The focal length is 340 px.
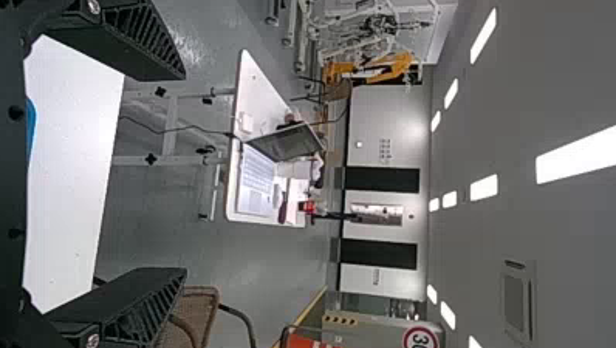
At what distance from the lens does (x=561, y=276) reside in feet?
9.20

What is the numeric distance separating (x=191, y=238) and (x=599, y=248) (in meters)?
2.82

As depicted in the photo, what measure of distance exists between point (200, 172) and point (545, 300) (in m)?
3.20

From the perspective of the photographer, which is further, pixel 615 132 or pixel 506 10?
pixel 506 10

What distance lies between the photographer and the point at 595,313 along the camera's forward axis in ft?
7.78

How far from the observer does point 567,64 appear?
2899 millimetres

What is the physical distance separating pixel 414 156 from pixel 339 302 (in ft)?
15.07

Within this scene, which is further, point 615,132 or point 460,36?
point 460,36

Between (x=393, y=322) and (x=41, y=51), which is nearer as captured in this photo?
(x=41, y=51)

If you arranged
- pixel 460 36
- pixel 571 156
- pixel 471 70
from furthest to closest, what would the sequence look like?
pixel 460 36 → pixel 471 70 → pixel 571 156

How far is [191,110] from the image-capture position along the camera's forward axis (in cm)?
215.0

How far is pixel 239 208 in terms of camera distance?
1.13 metres

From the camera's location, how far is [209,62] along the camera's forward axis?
2330 mm

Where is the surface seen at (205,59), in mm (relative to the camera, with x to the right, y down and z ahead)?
(-697, -777, 2267)

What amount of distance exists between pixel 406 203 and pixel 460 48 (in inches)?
174.46

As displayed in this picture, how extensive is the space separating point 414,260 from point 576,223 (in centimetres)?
699.2

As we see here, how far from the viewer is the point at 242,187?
3.771 feet

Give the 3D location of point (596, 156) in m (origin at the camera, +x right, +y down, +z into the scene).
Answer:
(2.061, -0.122, 2.374)

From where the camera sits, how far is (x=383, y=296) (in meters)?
9.18

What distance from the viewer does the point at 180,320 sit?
1138mm

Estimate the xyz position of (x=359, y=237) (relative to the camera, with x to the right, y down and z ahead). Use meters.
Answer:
(1.505, 1.846, 9.783)

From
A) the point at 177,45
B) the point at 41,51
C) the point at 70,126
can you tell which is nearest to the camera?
the point at 41,51

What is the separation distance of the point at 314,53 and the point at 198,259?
4082mm
